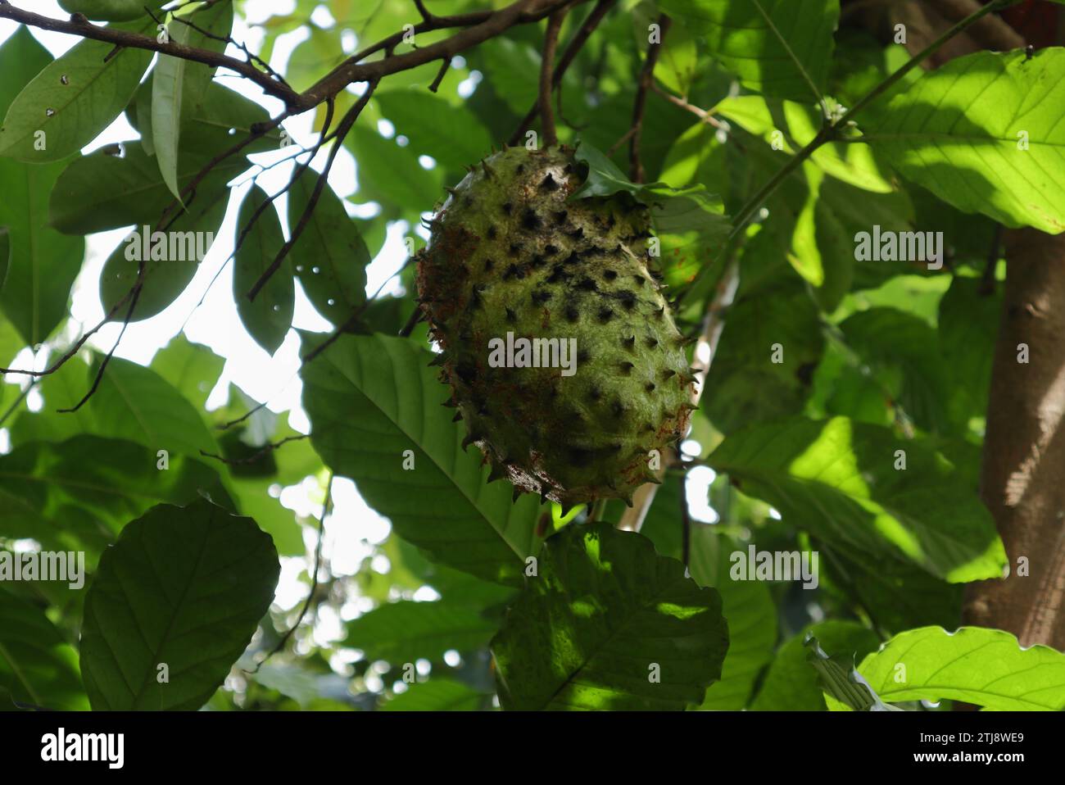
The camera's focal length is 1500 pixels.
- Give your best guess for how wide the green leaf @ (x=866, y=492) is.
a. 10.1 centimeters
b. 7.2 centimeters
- b.
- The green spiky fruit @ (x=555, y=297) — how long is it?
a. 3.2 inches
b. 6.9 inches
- b.
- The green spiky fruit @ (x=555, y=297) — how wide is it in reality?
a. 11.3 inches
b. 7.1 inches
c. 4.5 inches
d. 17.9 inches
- c.
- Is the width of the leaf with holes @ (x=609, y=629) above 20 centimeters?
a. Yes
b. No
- b.
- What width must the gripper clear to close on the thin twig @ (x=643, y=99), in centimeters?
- 0.6 centimeters.
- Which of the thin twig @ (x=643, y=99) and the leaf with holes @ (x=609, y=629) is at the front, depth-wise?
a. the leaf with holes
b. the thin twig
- a.
